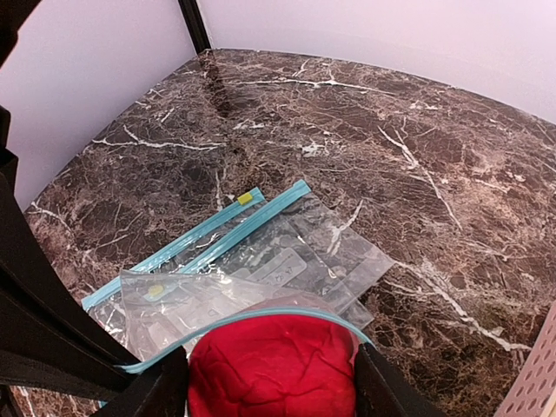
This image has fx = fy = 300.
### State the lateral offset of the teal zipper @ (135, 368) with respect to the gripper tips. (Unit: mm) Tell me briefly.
Should be 39 millimeters left.

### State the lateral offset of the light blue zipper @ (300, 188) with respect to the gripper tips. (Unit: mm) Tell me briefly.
Should be 30 millimeters right.

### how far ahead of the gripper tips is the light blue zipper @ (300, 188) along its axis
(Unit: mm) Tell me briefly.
226 millimeters from the fingertips.

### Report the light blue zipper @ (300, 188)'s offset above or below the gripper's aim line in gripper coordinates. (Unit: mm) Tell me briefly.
You'd move 27 millimeters down.

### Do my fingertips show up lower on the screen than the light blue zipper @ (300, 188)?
Yes.

